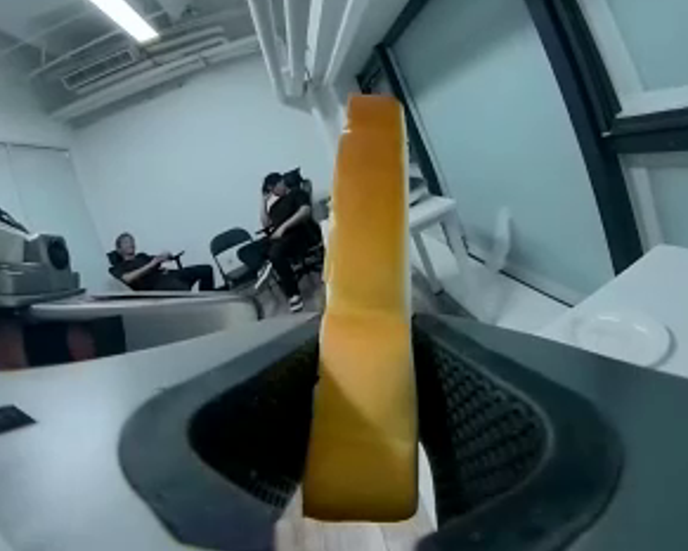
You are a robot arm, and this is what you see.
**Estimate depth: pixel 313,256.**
Looks like 365.1 centimeters.

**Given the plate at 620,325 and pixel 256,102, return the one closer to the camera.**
The plate at 620,325 is nearer the lens.

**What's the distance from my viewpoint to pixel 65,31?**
It's roughly 253.2 centimeters from the lens.

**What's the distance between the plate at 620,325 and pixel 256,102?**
roughly 420.2 centimeters

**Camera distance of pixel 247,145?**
Looks like 393.6 centimeters.

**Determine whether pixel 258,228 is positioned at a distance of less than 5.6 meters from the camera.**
Yes.

